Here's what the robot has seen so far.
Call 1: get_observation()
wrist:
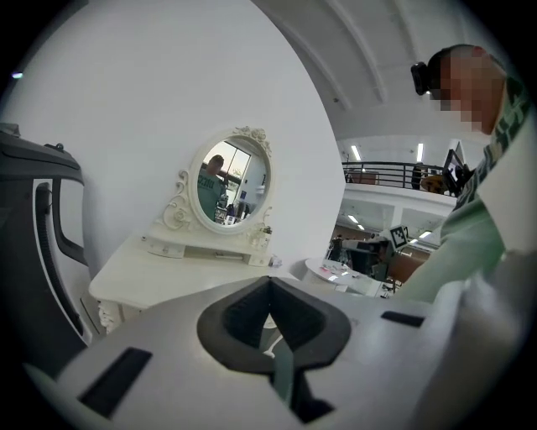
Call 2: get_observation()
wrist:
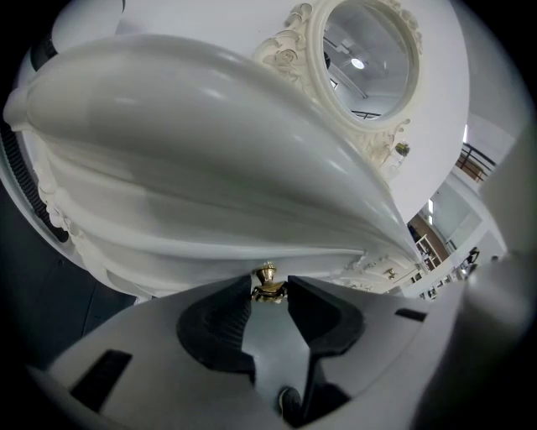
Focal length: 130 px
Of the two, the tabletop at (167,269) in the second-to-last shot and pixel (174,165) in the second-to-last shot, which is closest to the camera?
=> The tabletop at (167,269) in the second-to-last shot
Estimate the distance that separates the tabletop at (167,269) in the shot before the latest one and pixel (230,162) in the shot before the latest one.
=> 25.8 inches
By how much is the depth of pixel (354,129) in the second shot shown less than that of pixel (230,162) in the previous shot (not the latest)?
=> 14.5 inches
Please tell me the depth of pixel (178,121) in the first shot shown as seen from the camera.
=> 19.1 inches
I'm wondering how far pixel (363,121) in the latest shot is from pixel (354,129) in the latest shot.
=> 2.1 inches
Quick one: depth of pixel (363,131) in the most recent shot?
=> 14.2 inches
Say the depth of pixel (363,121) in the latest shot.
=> 13.4 inches
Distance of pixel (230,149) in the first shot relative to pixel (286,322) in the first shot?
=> 32.6 inches
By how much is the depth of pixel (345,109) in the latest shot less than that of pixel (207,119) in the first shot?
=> 9.8 inches
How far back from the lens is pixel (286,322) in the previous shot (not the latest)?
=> 3.1 inches
